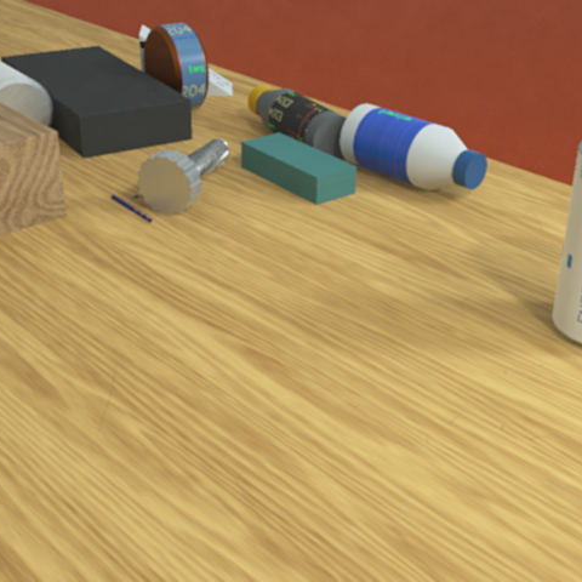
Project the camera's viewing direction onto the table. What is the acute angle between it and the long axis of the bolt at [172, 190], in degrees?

24

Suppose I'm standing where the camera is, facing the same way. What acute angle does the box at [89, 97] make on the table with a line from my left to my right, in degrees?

59

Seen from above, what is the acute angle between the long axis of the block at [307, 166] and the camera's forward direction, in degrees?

38

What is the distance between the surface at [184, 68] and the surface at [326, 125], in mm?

176

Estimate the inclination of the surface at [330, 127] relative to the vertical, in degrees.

0

